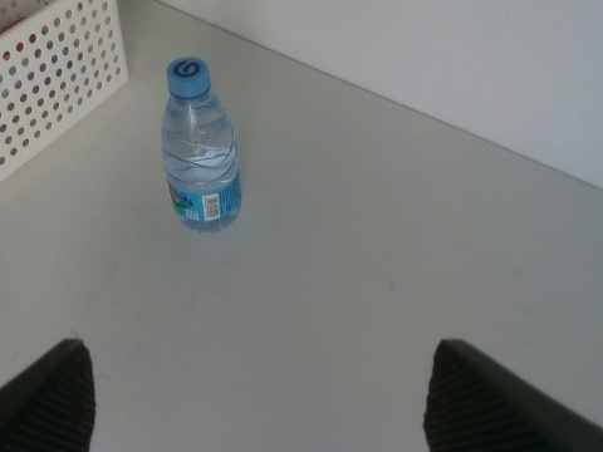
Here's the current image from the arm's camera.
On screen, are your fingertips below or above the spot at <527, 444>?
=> above
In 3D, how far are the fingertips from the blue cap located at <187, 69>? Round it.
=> about 33 centimetres
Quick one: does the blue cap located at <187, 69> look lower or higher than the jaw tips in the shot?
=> higher
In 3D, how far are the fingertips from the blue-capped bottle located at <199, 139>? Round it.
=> about 34 centimetres
